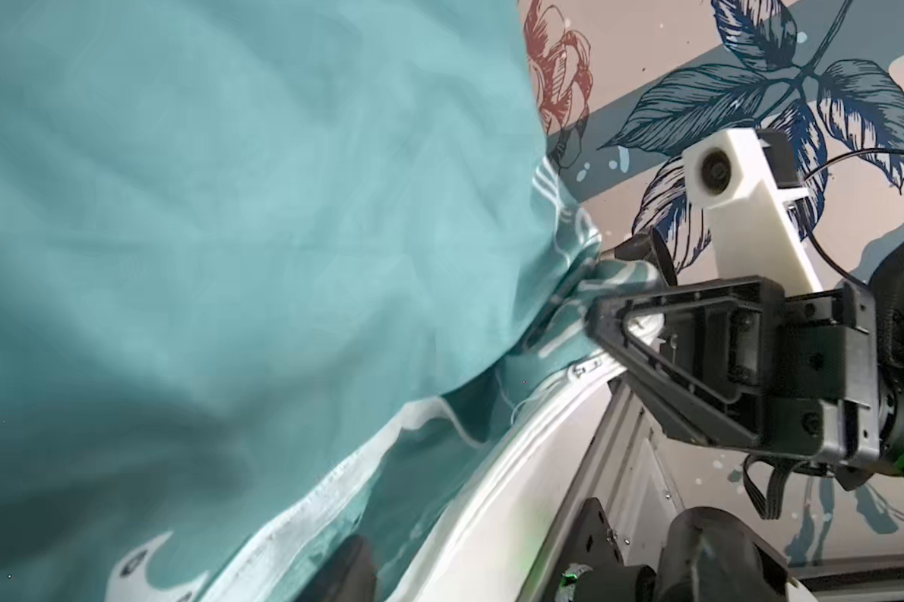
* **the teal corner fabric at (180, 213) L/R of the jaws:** left
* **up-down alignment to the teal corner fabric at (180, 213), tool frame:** up: 0.058 m
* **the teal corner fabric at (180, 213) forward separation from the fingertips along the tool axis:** 0.014 m
